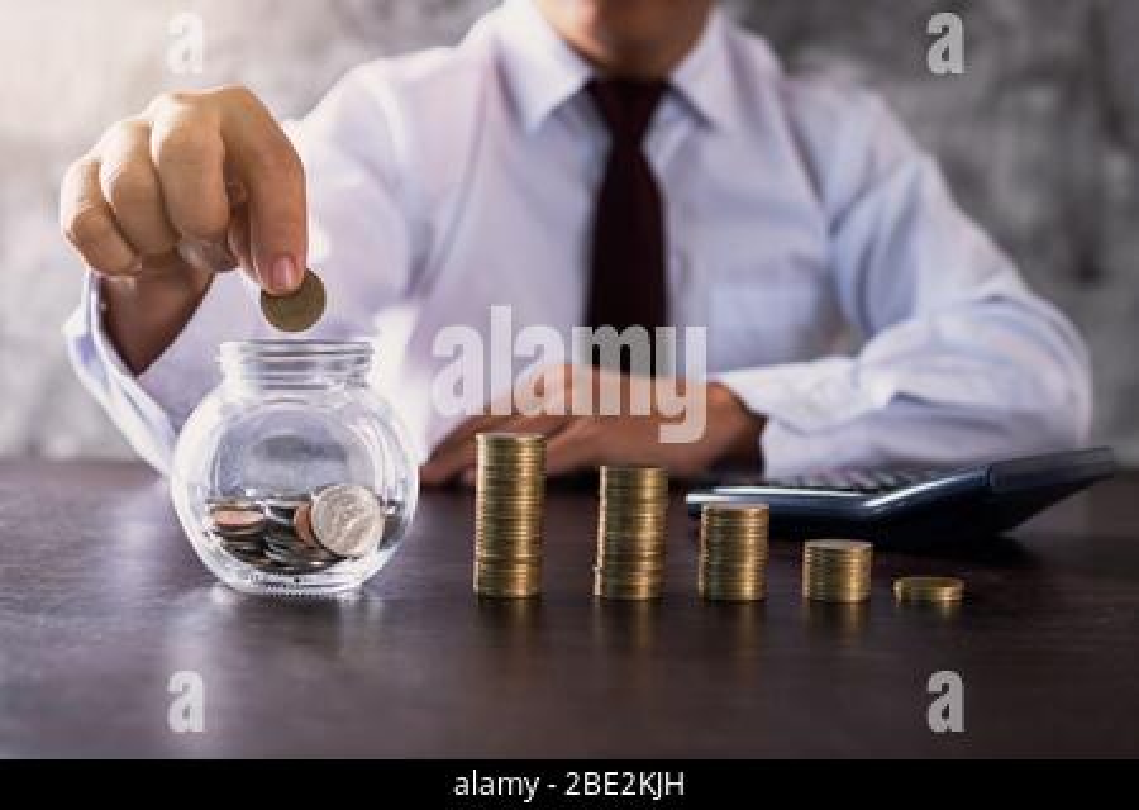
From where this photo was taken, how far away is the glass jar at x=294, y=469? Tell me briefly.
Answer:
Looks like 81.7 cm.
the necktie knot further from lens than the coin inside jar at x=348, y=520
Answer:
Yes
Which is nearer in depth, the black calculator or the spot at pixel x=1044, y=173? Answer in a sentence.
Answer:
The black calculator is nearer.
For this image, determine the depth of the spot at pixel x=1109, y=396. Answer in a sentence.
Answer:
The depth is 182.0 cm.
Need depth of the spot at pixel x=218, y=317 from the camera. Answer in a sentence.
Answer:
It's about 108.0 cm away.
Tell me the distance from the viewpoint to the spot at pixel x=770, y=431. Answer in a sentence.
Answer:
It's roughly 124.3 cm from the lens.
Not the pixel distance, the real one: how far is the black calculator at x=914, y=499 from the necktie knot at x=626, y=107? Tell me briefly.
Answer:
Around 60.9 cm, point to point.
